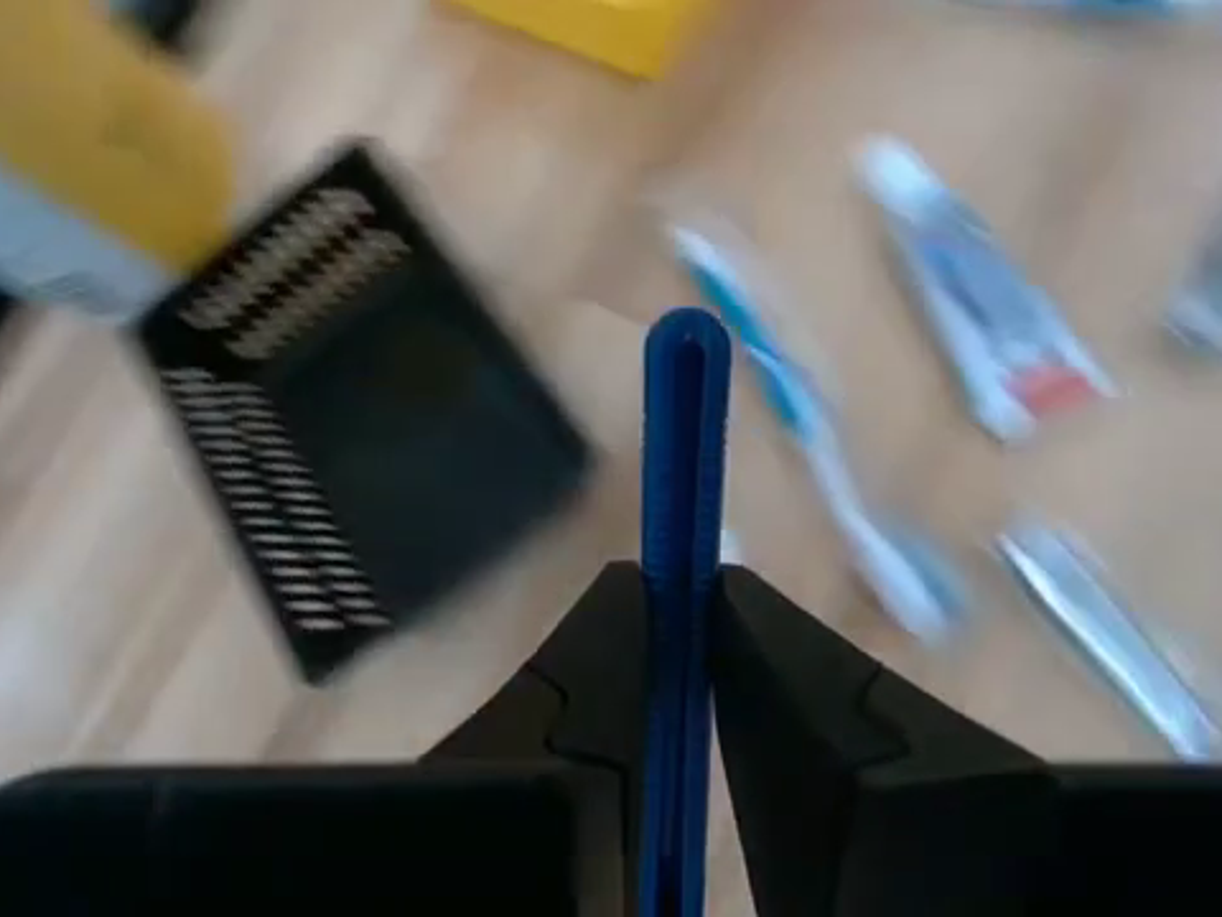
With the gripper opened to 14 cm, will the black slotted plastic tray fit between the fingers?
Yes.

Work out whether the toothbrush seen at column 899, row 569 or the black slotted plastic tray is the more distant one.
The black slotted plastic tray.

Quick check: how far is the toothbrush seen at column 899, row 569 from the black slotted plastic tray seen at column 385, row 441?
18.9 cm.

